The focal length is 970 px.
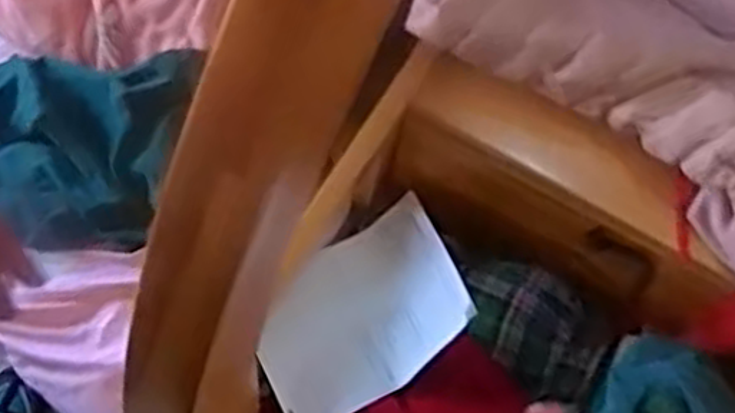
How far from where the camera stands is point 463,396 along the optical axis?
1174mm

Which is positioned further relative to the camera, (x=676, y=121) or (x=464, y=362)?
(x=464, y=362)

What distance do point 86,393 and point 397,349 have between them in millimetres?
366

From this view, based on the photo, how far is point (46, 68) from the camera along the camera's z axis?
1.187 m

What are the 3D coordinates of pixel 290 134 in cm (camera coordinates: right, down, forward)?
(-5.0, -4.6, 60.9)

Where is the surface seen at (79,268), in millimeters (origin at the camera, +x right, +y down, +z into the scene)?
(-348, 76, 1140)

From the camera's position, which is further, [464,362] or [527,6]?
[464,362]

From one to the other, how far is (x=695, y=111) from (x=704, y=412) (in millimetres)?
352

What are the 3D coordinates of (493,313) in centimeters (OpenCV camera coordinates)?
(14.3, 12.4, 116.7)

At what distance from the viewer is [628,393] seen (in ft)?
3.696

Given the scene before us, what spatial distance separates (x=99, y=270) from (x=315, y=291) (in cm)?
26.3

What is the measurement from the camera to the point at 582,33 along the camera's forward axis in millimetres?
985

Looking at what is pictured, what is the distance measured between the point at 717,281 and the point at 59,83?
78.2 cm

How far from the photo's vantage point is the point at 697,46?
100.7 centimetres

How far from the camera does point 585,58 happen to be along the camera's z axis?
0.999m

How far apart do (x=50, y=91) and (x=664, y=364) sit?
0.788m

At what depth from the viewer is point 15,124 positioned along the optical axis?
46.58 inches

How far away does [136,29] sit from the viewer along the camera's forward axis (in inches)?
45.71

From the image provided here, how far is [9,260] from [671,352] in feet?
2.722

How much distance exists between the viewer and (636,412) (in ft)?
3.688
